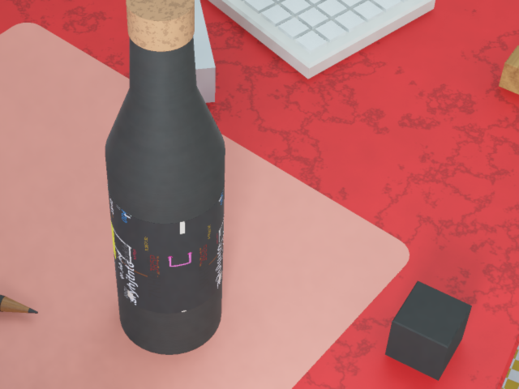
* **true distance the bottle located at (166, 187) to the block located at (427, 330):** 0.178 m
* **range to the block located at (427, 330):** 0.625 m
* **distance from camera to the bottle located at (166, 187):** 0.545 m
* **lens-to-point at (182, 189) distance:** 0.547 m
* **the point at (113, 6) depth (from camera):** 0.858 m
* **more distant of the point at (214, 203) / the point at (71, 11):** the point at (71, 11)
